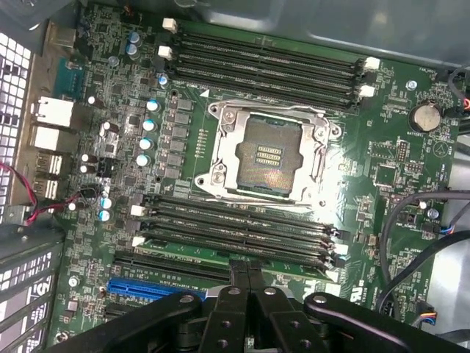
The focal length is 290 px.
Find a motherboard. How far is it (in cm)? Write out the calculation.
Pixel: (230, 143)
Opposite edges: (44, 169), (381, 230)
Apparent size = sqrt((381 - 44)^2 + (230 - 169)^2) = 342 px
True size ≈ 25.4 cm
Depth = focal length * true size / apparent size = 290 * 25.4 / 342 = 21.5 cm
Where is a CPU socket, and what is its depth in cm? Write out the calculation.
Pixel: (269, 147)
Opposite edges: (264, 202), (273, 105)
Apparent size = sqrt((273 - 264)^2 + (202 - 105)^2) = 97 px
True size ≈ 7.3 cm
Depth = focal length * true size / apparent size = 290 * 7.3 / 97 = 21.8 cm
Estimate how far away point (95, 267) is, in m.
0.221
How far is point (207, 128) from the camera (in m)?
0.220
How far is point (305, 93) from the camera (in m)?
0.220
